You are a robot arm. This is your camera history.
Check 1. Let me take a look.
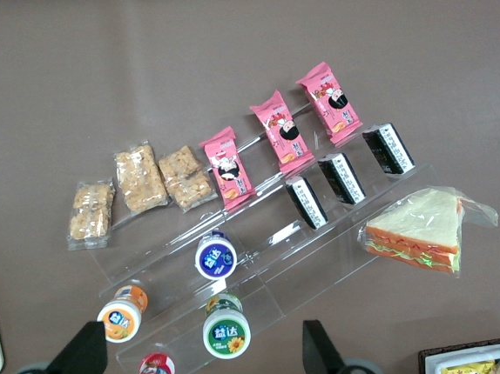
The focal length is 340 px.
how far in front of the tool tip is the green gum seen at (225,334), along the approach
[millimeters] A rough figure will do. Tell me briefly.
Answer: Roughly 217 millimetres.
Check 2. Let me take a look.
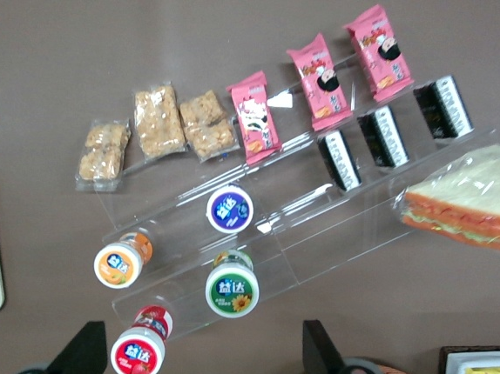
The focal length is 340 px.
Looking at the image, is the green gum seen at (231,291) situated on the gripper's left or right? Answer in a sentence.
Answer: I'm going with right.
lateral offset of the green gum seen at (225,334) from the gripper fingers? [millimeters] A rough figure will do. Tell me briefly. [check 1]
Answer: Roughly 5 millimetres to the right.
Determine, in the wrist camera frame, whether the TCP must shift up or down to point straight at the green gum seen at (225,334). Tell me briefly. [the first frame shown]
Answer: Down, in the camera frame.
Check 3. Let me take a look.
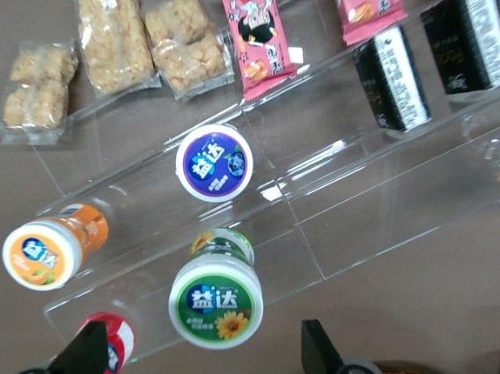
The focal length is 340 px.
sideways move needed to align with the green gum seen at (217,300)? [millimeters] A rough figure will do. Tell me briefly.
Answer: 3 millimetres to the right, more or less.
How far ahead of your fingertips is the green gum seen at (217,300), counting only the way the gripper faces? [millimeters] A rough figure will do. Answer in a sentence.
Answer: That'd be 36 millimetres.
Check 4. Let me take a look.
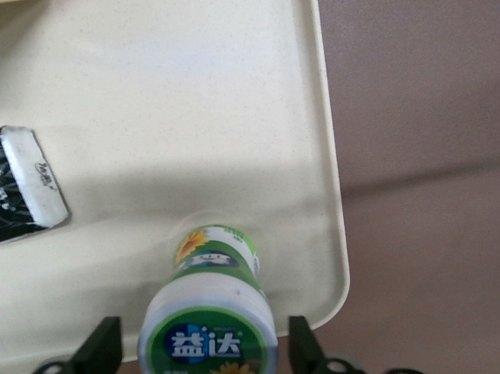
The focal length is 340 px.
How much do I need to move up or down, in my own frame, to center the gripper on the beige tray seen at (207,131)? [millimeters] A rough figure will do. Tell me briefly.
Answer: Should be 92 millimetres up.
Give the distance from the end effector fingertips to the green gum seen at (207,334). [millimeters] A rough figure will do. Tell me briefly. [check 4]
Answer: 35 millimetres away.
